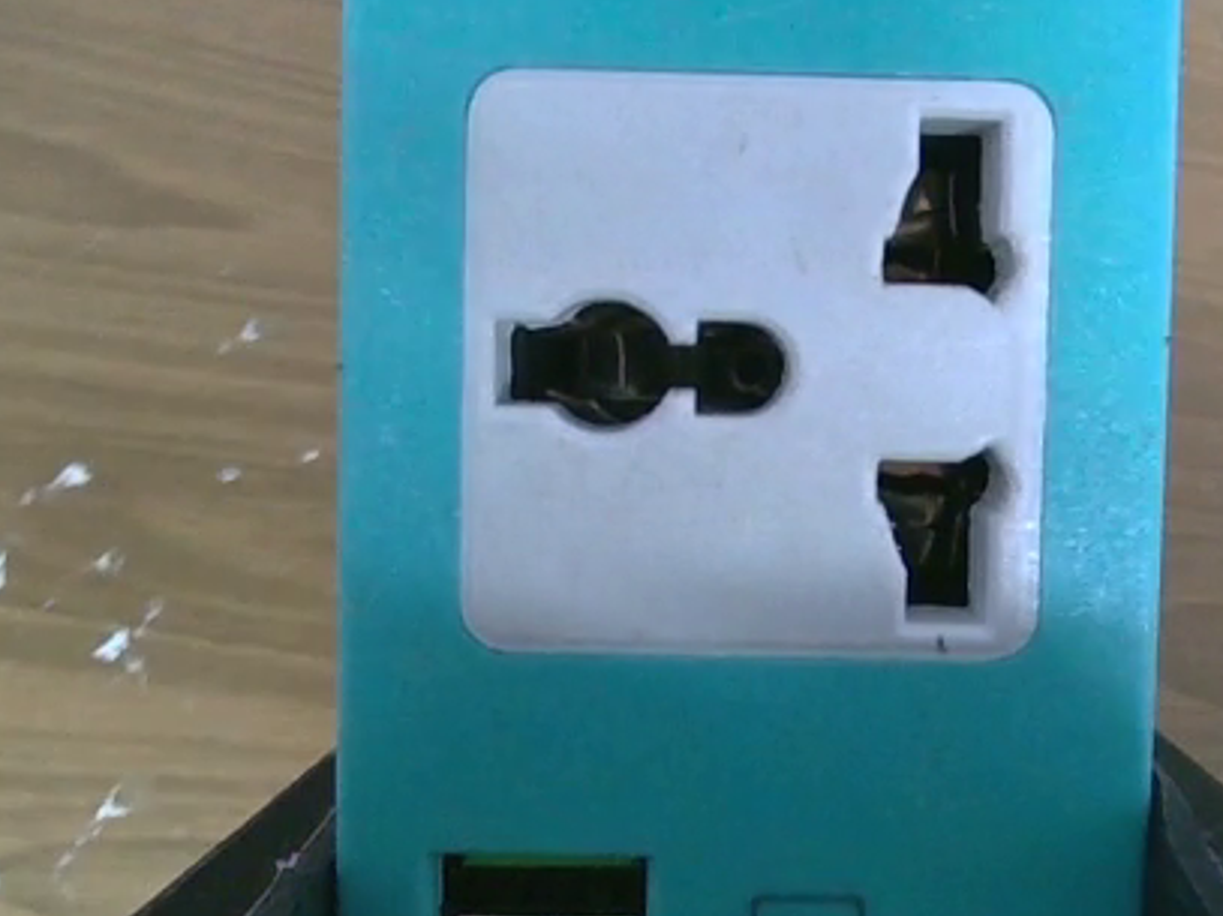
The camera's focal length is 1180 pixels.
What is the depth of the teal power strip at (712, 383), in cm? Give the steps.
Physical span ≈ 5.3 cm
Edge pixels: (348, 380), (1165, 388)
Apparent span = √((1165 - 348)² + (388 - 380)²) = 817 px
Distance = focal length · physical span / apparent span = 1180 · 5.3 / 817 = 7.7 cm
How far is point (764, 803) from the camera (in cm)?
7.6
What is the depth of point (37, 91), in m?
0.24
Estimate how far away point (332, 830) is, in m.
0.08
